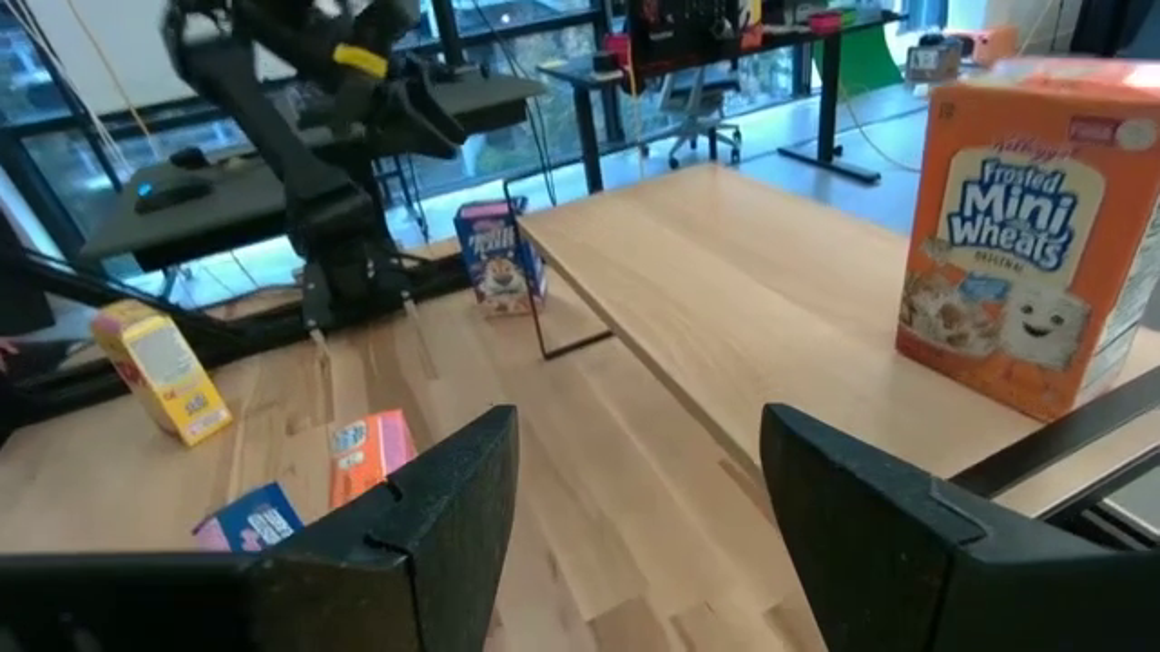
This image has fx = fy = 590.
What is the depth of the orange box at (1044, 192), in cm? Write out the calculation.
True size ≈ 12.6 cm
Edges: (1013, 404), (1064, 60)
Size in pixels = √((1064 - 1013)² + (404 - 60)²) = 348 px
Distance from the camera = focal length × true size / size in pixels = 590 × 12.6 / 348 = 21.4 cm
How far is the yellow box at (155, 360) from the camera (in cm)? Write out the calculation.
True size ≈ 13.9 cm
Edges: (115, 304), (209, 435)
Size in pixels = √((209 - 115)² + (435 - 304)²) = 161 px
Distance from the camera = focal length × true size / size in pixels = 590 × 13.9 / 161 = 50.9 cm
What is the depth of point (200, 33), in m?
0.62
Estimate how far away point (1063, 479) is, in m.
0.21
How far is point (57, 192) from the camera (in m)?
2.90
